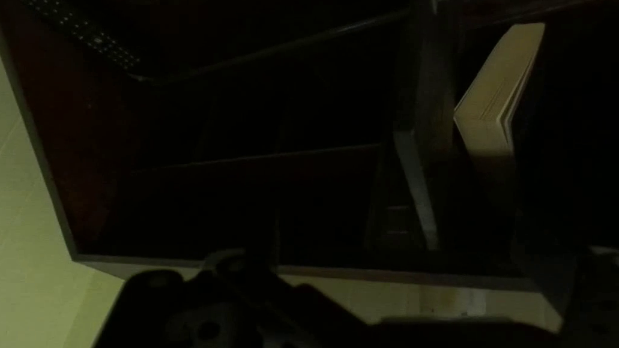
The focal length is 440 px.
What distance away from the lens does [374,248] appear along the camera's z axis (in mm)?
328

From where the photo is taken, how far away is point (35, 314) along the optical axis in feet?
2.780

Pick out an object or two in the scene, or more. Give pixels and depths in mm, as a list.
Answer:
- remote [85, 32]: 502 mm
- book [496, 86]: 363 mm

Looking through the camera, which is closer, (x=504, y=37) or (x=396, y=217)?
(x=396, y=217)

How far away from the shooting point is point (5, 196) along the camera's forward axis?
81.1 cm

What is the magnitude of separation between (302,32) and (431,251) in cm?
27.6

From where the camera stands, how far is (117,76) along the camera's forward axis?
55.8 cm

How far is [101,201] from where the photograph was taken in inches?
21.19

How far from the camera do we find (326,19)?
441mm

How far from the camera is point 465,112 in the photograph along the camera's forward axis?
363 mm

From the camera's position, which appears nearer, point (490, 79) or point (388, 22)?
point (490, 79)

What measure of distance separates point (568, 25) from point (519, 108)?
9.0 centimetres

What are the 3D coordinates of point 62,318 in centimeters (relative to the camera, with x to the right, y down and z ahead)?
(-48.8, 28.7, 88.6)

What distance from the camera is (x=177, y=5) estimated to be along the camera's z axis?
0.472 m

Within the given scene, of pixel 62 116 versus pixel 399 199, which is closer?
pixel 399 199

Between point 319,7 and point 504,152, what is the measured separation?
222 millimetres

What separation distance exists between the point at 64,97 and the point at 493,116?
1.512 ft

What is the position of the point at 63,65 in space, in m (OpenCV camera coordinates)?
(-0.283, -0.125, 0.512)
